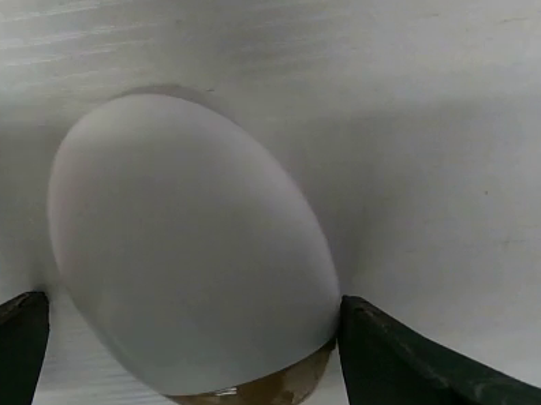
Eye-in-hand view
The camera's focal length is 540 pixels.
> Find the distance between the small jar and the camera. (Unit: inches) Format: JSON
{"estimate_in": 5.1}
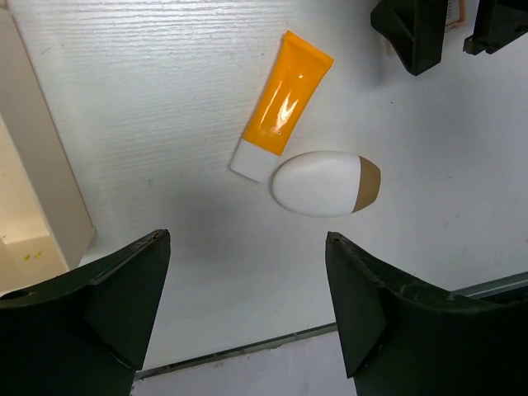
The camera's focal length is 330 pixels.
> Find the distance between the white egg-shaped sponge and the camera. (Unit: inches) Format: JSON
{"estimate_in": 11.1}
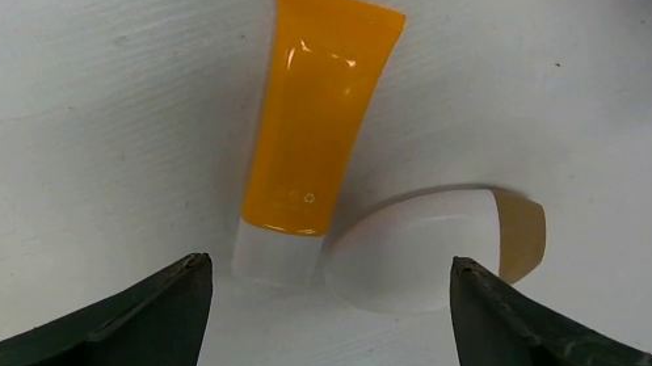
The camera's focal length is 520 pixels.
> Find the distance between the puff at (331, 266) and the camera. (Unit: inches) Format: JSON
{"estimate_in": 9.0}
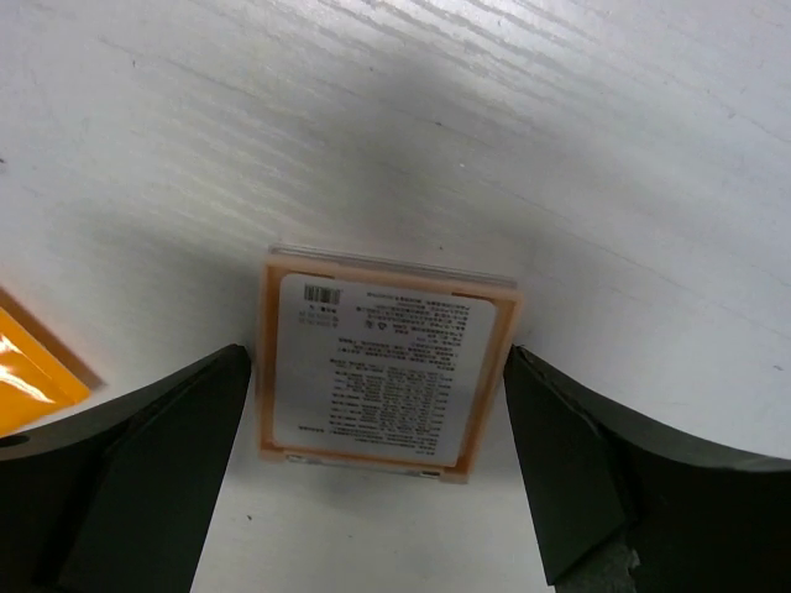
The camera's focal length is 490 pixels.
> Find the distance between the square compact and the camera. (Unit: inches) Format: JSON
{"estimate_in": 5.5}
